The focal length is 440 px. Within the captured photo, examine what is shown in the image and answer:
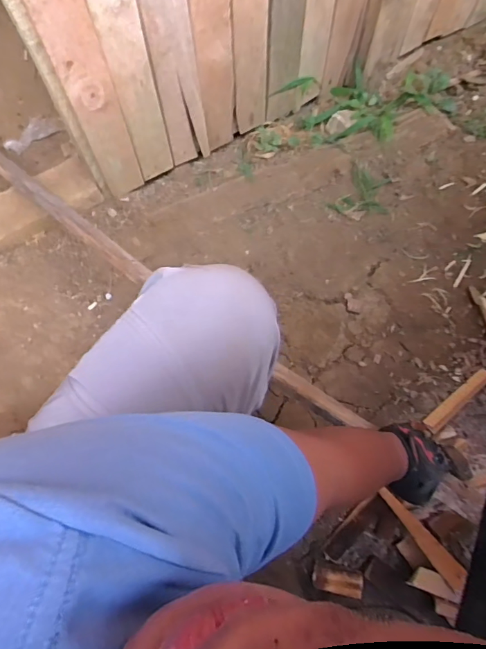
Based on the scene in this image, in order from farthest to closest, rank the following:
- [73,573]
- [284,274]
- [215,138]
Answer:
[215,138]
[284,274]
[73,573]

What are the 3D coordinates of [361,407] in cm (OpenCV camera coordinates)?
(24.5, 17.1, 91.0)

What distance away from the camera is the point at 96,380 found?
412mm

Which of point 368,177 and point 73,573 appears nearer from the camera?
point 73,573

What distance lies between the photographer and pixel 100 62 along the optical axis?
798 millimetres

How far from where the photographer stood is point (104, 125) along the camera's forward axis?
2.956 feet

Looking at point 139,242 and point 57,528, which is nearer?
point 57,528

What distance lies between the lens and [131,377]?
15.97 inches

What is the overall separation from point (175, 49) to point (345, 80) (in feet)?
1.817

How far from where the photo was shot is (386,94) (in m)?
1.249

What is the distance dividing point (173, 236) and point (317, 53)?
58.2 centimetres

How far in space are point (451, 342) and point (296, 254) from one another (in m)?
0.394

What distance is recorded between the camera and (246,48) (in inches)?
37.67

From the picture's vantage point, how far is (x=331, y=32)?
105.3 cm

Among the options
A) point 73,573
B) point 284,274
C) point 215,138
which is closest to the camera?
point 73,573

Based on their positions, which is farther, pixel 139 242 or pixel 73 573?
pixel 139 242

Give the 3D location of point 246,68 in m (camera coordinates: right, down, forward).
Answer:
(0.007, -0.583, 1.001)

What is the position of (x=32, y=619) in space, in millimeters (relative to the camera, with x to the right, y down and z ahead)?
(-55, 77, 116)

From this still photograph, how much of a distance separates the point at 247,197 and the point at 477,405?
2.308ft

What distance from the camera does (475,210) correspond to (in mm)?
1064

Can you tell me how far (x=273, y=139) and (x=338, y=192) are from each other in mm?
225

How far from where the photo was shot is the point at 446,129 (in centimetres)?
117.6

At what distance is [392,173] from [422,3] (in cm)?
46.9
